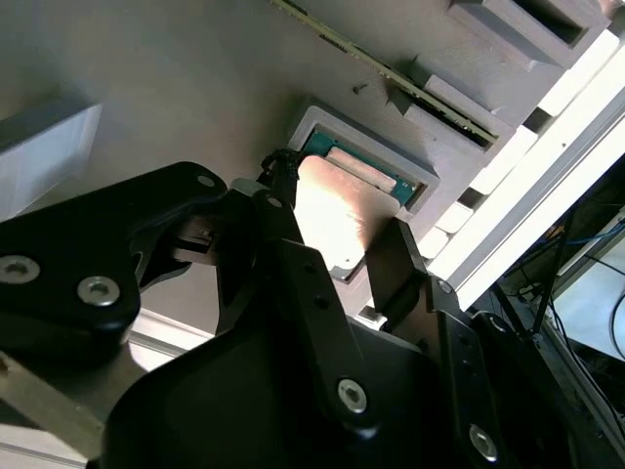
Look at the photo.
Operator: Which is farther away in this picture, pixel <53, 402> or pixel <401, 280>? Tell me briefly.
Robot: Pixel <401, 280> is deeper.
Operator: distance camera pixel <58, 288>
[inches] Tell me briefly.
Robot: Looks like 2.6 inches.
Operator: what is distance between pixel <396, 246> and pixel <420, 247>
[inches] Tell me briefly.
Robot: About 1.9 inches, straight-line.
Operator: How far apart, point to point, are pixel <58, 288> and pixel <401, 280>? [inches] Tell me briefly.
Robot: 3.9 inches
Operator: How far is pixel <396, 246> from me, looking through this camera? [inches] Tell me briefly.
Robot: Maybe 5.6 inches.
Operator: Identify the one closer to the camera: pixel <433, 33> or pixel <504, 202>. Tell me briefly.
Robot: Pixel <433, 33>, I think.
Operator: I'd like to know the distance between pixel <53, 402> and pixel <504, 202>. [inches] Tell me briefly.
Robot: Around 6.9 inches, point to point.
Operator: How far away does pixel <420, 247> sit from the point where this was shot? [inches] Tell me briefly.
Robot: 7.3 inches from the camera.
